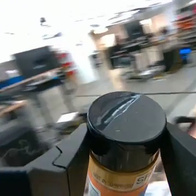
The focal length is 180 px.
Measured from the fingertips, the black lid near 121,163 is 24 mm away.
